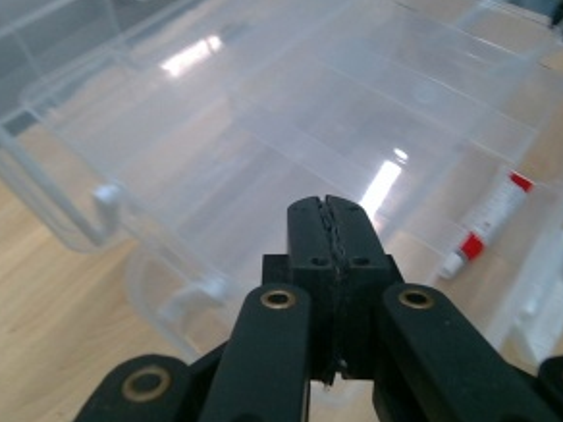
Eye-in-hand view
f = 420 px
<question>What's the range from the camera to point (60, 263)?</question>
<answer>about 35.3 cm</answer>
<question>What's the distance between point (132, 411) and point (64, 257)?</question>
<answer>about 34.6 cm</answer>
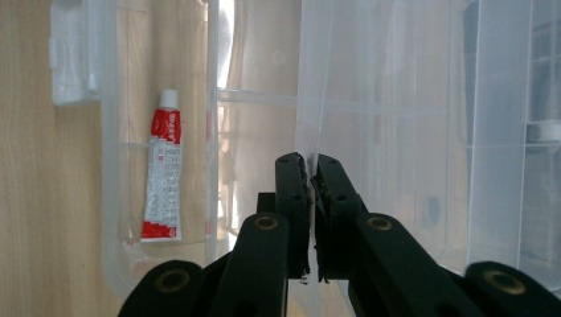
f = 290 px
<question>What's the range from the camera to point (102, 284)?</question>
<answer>about 24.4 cm</answer>
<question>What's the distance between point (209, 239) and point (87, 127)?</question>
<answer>about 14.5 cm</answer>
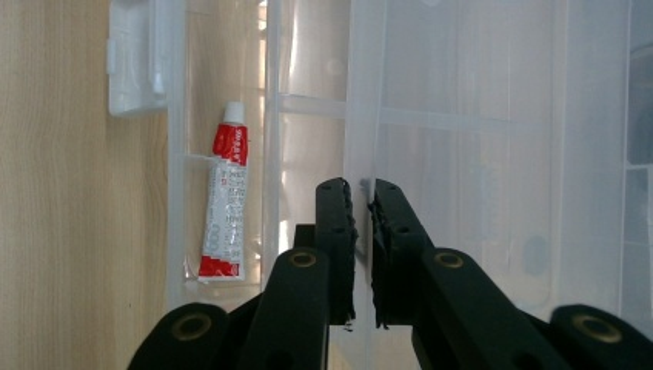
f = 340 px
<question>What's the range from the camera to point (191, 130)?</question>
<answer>about 25.2 cm</answer>
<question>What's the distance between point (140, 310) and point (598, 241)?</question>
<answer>about 35.1 cm</answer>
